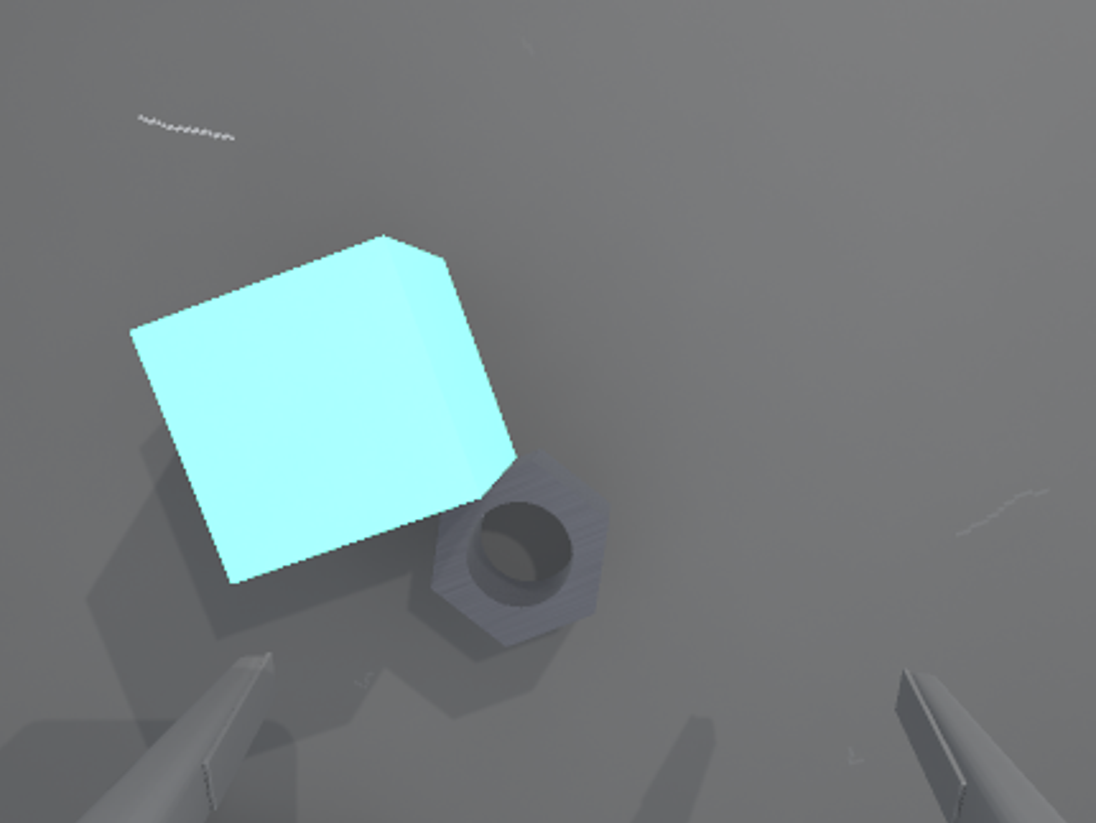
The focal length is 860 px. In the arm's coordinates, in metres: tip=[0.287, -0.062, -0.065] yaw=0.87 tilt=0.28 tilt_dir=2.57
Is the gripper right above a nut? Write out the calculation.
Nut: at (508, 594)
Going straight down, the gripper lands at: (595, 604)
Error right in the picture: about -0.014 m
Error up in the picture: about 0.000 m
Picture right, in the arm's axes = (cos(yaw), sin(yaw)) = (cos(0.87), sin(0.87)) = (0.645, 0.764)
Picture up, in the arm's axes = (-sin(yaw), cos(yaw)) = (-0.764, 0.645)
Move = error right * picture right + error up * picture up = -0.014 * (0.645, 0.764) + 0.000 * (-0.764, 0.645) = (-0.009, -0.011) m
Target = tip + move = (0.287, -0.062) + (-0.009, -0.011) = (0.278, -0.073) m
Distance to move = sqrt((-0.009)^2 + (-0.011)^2) = 0.014 m
Lined up (within 0.02 m)? 0.014 < 0.02, so yes
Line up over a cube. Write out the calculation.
Cube: at (327, 403)
Going straight down, the gripper lands at: (595, 604)
Error right in the picture: about -0.033 m
Error up in the picture: about 0.032 m
Picture right, in the arm's axes = (cos(yaw), sin(yaw)) = (cos(0.87), sin(0.87)) = (0.645, 0.764)
Picture up, in the arm's axes = (-sin(yaw), cos(yaw)) = (-0.764, 0.645)
Move = error right * picture right + error up * picture up = -0.033 * (0.645, 0.764) + 0.032 * (-0.764, 0.645) = (-0.046, -0.005) m
Target = tip + move = (0.287, -0.062) + (-0.046, -0.005) = (0.241, -0.067) m
Distance to move = sqrt((-0.046)^2 + (-0.005)^2) = 0.046 m
Lined up to begin with (within 0.02 m)? 0.046 >= 0.02, so no
